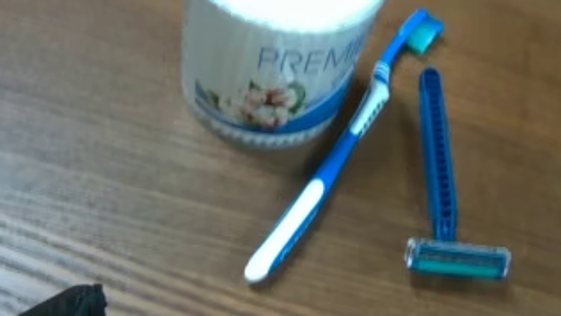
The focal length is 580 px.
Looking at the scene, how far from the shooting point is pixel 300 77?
220mm

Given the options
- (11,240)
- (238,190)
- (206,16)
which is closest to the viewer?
(206,16)

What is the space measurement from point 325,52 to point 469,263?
4.01 inches

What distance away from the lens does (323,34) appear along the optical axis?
20.1 centimetres

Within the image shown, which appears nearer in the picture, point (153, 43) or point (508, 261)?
point (508, 261)

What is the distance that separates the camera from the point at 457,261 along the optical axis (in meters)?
0.23

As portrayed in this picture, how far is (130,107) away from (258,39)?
0.09 metres

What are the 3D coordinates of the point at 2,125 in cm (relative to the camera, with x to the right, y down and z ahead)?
(-10.8, -1.4, 25.1)

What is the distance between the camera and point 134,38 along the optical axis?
0.937ft

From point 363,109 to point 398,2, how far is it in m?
0.10

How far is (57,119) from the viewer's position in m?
0.26

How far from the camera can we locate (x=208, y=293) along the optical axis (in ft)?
0.73

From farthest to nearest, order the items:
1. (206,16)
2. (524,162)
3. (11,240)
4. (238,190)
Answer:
(524,162) → (238,190) → (11,240) → (206,16)

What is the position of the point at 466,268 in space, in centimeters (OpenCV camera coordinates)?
(7.4, 4.5, 22.6)

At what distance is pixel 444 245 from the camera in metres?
0.23

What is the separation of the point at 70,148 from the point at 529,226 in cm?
20.2

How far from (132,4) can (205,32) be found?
101 mm

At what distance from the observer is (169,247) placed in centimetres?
23.2

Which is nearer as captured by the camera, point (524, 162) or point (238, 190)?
point (238, 190)

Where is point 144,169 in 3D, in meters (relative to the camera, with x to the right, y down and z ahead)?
(-0.054, 0.004, 0.248)

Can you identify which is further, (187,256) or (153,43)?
(153,43)

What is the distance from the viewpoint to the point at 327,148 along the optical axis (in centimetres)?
26.6

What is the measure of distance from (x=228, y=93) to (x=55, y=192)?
0.07m
